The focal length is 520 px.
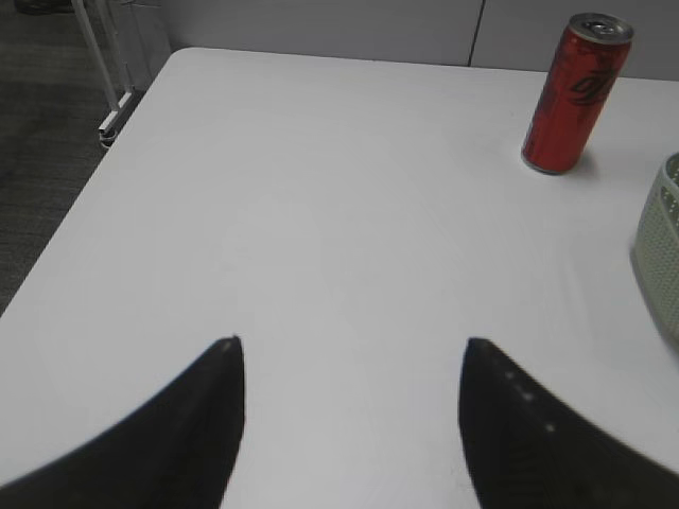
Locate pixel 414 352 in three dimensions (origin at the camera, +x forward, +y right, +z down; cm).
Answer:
(39.2, 5.4, 8.5)

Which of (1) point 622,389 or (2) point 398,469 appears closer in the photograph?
(2) point 398,469

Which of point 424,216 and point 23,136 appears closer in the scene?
point 424,216

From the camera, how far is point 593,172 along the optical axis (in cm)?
53.8

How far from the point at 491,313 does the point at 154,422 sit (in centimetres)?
37.0

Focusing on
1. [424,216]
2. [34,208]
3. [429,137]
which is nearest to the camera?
[424,216]

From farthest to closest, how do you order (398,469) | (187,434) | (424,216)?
1. (424,216)
2. (398,469)
3. (187,434)

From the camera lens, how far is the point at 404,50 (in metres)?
0.68

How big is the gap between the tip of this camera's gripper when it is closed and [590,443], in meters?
0.06

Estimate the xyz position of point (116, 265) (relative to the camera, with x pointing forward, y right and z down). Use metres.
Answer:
(0.442, -0.191, 0.022)

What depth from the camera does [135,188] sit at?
1.671 ft

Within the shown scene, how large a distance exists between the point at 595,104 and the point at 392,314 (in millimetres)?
268

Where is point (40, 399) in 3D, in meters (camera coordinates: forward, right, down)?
(0.360, -0.207, 0.109)

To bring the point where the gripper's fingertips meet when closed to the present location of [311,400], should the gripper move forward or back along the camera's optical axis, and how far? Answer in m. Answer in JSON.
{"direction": "forward", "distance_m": 0.244}

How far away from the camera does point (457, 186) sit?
0.52m

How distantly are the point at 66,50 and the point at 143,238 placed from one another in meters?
1.94

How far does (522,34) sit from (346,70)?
0.22 meters

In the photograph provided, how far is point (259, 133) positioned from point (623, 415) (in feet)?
1.40

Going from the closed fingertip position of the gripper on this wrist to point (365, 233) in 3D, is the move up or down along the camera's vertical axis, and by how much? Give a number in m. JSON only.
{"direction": "up", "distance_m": 0.038}

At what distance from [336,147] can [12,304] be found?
0.33m

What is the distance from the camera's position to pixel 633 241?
0.47 metres

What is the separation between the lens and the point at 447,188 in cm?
51.8

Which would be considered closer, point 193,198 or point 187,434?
point 187,434

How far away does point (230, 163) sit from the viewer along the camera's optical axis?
53.7 centimetres

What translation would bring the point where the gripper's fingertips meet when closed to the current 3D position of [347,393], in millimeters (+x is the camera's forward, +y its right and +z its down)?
(248, 1, 76)

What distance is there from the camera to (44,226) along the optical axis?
4.583 ft

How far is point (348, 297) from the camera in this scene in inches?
16.75
